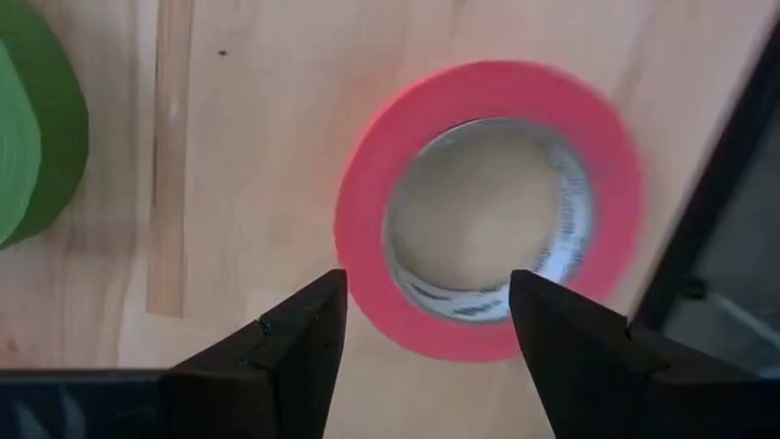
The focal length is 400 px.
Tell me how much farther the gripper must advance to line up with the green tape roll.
4.2 cm
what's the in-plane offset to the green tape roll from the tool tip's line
13.2 cm left / 3.9 cm up
